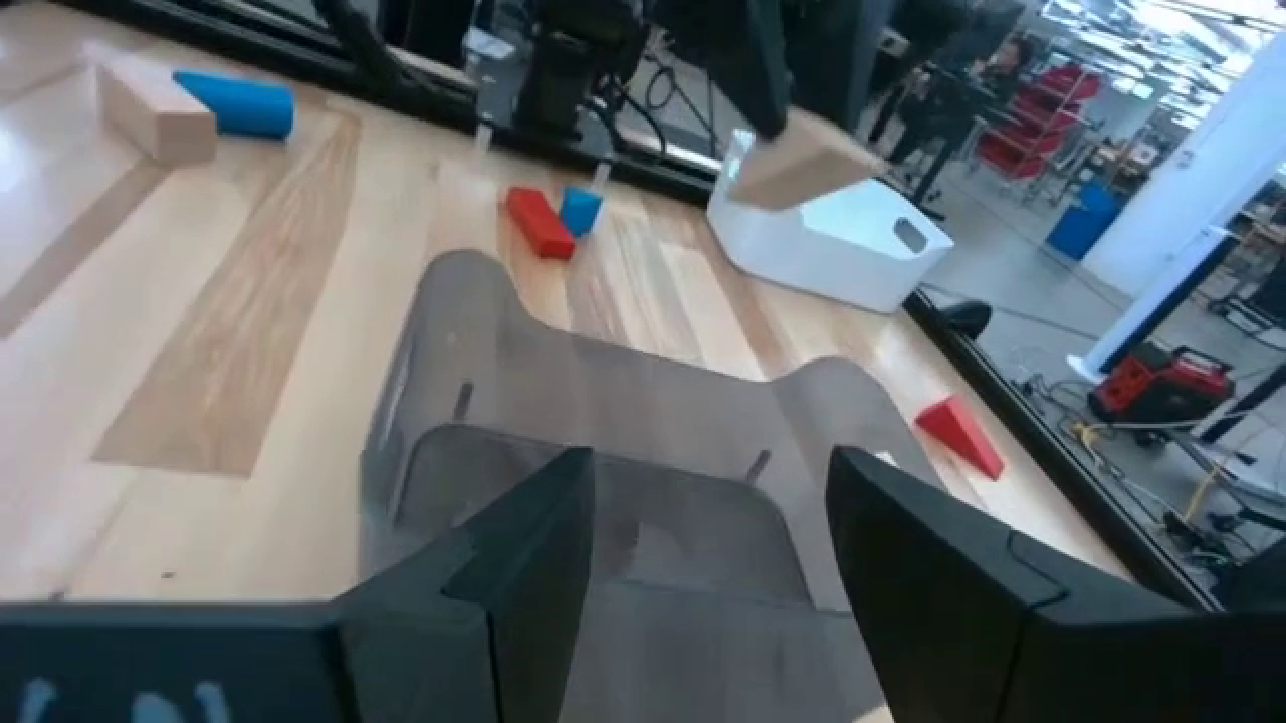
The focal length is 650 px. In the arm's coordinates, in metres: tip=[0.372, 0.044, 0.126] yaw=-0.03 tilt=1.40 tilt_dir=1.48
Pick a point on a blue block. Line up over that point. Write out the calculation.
Blue block: pixel (252, 107)
Spot straight below the gripper: below the image
Offset right in the image ≈ -0.241 m
Offset up in the image ≈ 0.334 m
Image right, in the arm's axes = (cos(yaw), sin(yaw)) = (cos(-0.03), sin(-0.03)) = (1.000, -0.030)
Image up, in the arm's axes = (-sin(yaw), cos(yaw)) = (0.030, 1.000)
Move = offset right × image right + offset up × image up = -0.241 × (1.000, -0.030) + 0.334 × (0.030, 1.000) = (-0.231, 0.341) m
New position = tip + move = (0.372, 0.044) + (-0.231, 0.341) = (0.141, 0.385) m
Distance to move = √((-0.231)² + 0.341²) = 0.412 m
Lined up before the move (within 0.02 m)? 0.412 ≥ 0.02, so no
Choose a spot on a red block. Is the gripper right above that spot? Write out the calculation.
Red block: pixel (949, 422)
Spot straight below the gripper: below the image
Offset right in the image ≈ 0.248 m
Offset up in the image ≈ 0.281 m
Image right, in the arm's axes = (cos(yaw), sin(yaw)) = (cos(-0.03), sin(-0.03)) = (1.000, -0.030)
Image up, in the arm's axes = (-sin(yaw), cos(yaw)) = (0.030, 1.000)
Move = offset right × image right + offset up × image up = 0.248 × (1.000, -0.030) + 0.281 × (0.030, 1.000) = (0.256, 0.274) m
New position = tip + move = (0.372, 0.044) + (0.256, 0.274) = (0.628, 0.318) m
Distance to move = √(0.256² + 0.274²) = 0.375 m
Lined up (within 0.02 m)? 0.375 ≥ 0.02, so no
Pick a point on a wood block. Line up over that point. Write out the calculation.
Wood block: pixel (149, 109)
Spot straight below the gripper: below the image
Offset right in the image ≈ -0.262 m
Offset up in the image ≈ 0.273 m
Image right, in the arm's axes = (cos(yaw), sin(yaw)) = (cos(-0.03), sin(-0.03)) = (1.000, -0.030)
Image up, in the arm's axes = (-sin(yaw), cos(yaw)) = (0.030, 1.000)
Move = offset right × image right + offset up × image up = -0.262 × (1.000, -0.030) + 0.273 × (0.030, 1.000) = (-0.254, 0.281) m
New position = tip + move = (0.372, 0.044) + (-0.254, 0.281) = (0.118, 0.325) m
Distance to move = √((-0.254)² + 0.281²) = 0.379 m
Lined up before the move (within 0.02 m)? 0.379 ≥ 0.02, so no
